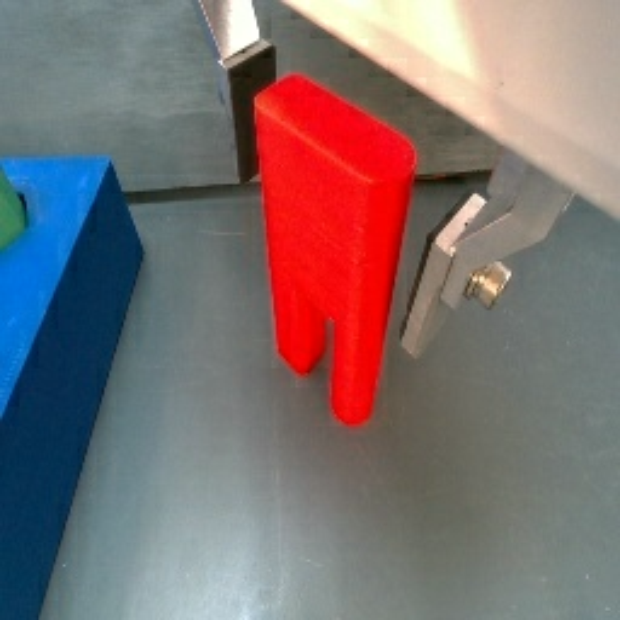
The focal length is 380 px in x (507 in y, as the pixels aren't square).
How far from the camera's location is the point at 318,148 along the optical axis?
10.3 cm

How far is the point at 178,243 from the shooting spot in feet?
0.764

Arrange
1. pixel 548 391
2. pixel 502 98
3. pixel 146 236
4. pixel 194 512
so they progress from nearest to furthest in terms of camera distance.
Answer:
pixel 502 98, pixel 194 512, pixel 548 391, pixel 146 236

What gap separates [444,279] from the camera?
0.358 feet

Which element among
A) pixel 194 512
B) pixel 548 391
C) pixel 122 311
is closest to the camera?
pixel 194 512

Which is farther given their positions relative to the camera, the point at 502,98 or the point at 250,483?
the point at 250,483

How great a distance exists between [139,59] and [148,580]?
221mm

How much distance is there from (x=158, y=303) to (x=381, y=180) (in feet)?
0.504

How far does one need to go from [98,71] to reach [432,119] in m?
0.214

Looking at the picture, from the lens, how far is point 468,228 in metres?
0.101

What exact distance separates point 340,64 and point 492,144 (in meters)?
0.108

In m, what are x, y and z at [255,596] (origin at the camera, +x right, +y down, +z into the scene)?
(-0.018, 0.079, 0.140)

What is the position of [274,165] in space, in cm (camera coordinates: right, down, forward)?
(-0.9, -3.5, 12.0)

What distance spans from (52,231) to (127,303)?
0.049 m

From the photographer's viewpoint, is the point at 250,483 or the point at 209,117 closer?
the point at 250,483

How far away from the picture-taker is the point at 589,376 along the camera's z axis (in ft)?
0.594

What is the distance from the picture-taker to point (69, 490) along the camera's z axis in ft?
0.514

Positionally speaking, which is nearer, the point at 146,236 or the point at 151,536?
the point at 151,536

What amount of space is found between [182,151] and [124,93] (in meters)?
0.044

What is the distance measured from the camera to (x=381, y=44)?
3.02 inches

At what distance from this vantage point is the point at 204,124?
24.2cm

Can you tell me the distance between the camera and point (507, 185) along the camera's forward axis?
93 millimetres

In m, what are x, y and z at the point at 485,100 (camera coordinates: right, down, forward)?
(0.033, -0.029, 0.067)
